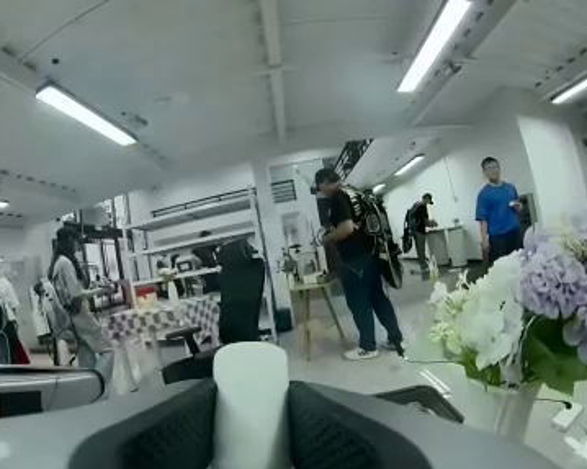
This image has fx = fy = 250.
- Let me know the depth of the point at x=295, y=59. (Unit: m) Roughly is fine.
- 2.26 m
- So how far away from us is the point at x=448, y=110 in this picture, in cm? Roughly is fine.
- 350 cm
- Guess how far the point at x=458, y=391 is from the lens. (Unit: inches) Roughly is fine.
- 51 in
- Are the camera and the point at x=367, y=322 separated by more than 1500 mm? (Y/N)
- Y
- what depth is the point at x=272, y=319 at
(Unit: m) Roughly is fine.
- 3.00 m
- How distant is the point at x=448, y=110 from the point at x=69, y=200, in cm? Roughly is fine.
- 659 cm
